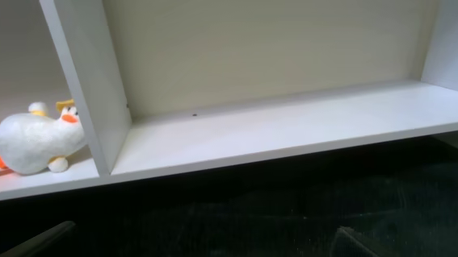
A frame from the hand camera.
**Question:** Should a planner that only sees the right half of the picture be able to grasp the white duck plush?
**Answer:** No

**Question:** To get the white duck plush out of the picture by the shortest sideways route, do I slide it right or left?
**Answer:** Left

